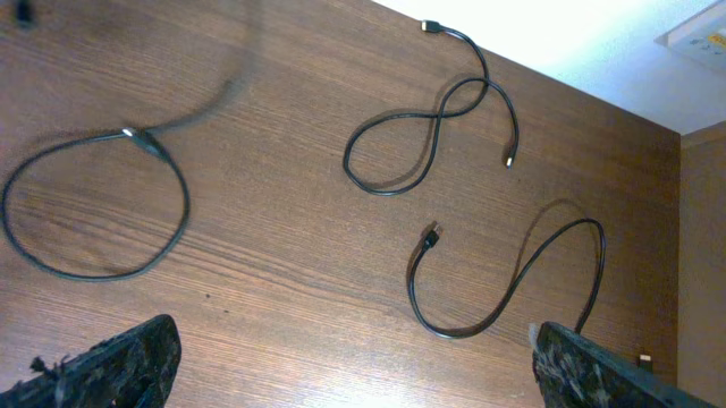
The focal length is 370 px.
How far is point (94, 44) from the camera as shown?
0.42 meters

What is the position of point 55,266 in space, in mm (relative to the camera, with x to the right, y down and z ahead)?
(-307, 64, 367)

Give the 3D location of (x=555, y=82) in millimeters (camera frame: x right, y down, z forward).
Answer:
(319, -198, 596)

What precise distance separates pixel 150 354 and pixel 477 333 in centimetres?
45.8

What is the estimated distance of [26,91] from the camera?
390 millimetres

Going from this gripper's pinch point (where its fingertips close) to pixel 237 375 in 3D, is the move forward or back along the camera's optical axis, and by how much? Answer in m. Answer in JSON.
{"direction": "forward", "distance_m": 0.297}

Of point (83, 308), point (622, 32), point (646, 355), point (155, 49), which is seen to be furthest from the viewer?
point (646, 355)

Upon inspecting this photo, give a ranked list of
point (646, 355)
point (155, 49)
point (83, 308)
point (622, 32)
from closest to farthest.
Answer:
point (83, 308), point (155, 49), point (622, 32), point (646, 355)

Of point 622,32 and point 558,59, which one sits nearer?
point 622,32

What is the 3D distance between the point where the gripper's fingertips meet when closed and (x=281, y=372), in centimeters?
35.5

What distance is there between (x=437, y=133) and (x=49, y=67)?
0.46 metres

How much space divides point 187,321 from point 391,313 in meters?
0.23

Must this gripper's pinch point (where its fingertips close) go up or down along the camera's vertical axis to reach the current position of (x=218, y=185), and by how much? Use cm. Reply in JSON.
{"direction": "up", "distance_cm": 5.6}

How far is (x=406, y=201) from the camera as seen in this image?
0.48m

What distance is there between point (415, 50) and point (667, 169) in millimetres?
487

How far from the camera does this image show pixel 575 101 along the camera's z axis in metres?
0.60

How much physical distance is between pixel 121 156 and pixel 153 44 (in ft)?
0.47

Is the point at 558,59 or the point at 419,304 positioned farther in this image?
the point at 558,59

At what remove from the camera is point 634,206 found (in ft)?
1.94

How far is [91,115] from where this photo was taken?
403 mm

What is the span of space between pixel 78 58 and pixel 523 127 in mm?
587

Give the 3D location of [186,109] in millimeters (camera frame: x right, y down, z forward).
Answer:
(-204, -110, 431)

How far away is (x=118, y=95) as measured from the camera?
41.4 cm

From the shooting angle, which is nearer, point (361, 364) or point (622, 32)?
point (361, 364)

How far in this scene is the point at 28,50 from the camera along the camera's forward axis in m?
0.40

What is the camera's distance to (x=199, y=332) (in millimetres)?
390

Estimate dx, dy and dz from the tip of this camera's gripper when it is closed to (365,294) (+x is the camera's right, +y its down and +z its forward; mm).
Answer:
(7, 75, 351)
